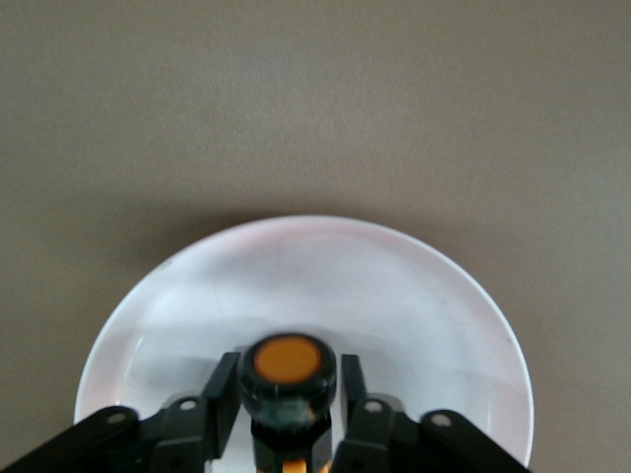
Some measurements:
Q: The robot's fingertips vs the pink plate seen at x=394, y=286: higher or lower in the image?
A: Lower.
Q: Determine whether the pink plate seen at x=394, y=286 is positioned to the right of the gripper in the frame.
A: Yes.
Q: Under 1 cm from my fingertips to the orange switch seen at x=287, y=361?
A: No.
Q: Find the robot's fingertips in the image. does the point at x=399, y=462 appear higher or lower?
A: Lower.
